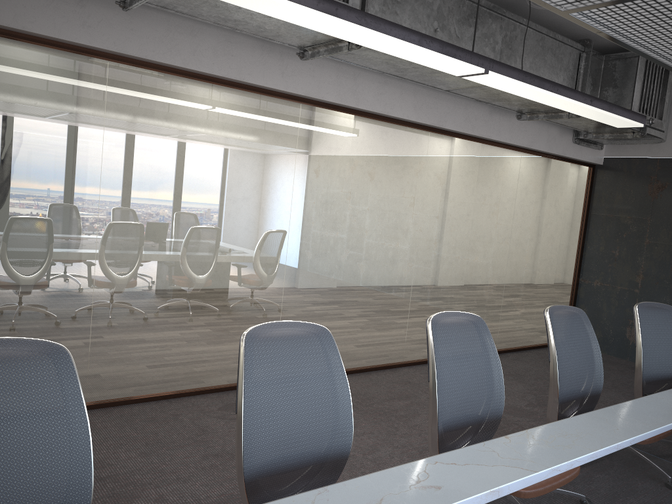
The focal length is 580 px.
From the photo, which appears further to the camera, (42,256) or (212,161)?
(212,161)

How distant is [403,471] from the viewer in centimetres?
197

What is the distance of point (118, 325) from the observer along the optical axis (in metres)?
4.14

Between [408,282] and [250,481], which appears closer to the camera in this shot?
[250,481]

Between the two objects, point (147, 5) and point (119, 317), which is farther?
point (119, 317)

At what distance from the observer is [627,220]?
737cm

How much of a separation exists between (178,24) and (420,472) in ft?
11.0

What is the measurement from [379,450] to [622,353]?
481 centimetres

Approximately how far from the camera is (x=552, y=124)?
683cm

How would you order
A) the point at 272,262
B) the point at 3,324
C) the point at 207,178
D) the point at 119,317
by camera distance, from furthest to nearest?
the point at 272,262
the point at 207,178
the point at 119,317
the point at 3,324

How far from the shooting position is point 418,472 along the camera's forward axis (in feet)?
6.50

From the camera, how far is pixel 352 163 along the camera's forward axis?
524 centimetres

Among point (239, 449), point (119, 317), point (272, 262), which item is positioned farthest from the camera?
point (272, 262)

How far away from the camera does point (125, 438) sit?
146 inches

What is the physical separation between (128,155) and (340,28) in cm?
195

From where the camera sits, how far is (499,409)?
278cm

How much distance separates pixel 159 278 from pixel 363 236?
1965mm

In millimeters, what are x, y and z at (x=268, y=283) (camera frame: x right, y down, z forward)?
(-567, 266, 4858)

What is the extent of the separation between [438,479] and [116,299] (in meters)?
2.90

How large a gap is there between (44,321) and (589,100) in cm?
400

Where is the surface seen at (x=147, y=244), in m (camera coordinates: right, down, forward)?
(-1.36, -0.05, 4.19)

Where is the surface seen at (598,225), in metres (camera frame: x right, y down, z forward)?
(3.45, -0.35, 7.66)

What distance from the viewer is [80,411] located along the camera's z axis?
163cm
